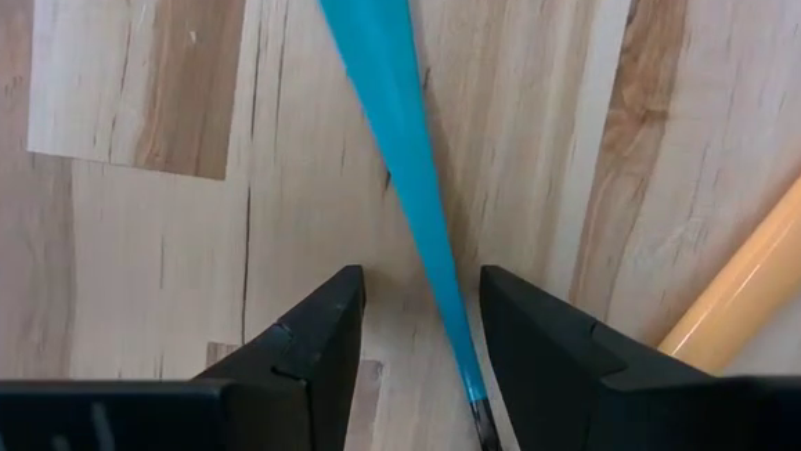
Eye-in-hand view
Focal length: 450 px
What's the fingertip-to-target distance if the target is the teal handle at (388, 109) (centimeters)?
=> 4.3 cm.
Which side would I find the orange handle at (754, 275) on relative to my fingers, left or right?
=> Right.
